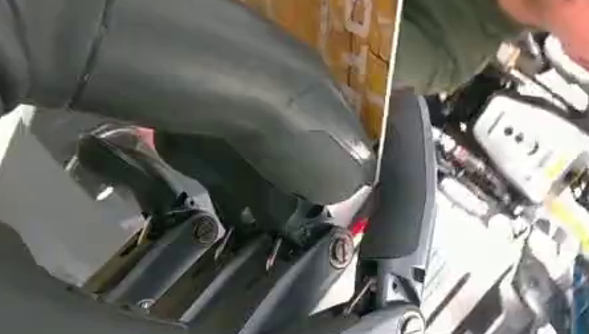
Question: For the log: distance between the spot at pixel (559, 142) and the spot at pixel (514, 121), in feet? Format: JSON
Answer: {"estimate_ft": 0.6}

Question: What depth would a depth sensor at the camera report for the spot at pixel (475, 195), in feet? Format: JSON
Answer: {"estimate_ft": 7.1}

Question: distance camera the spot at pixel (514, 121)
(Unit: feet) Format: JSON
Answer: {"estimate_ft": 6.4}

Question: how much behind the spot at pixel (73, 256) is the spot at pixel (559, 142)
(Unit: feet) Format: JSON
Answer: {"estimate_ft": 1.3}

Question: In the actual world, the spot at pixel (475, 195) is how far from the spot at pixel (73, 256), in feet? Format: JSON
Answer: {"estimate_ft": 4.7}

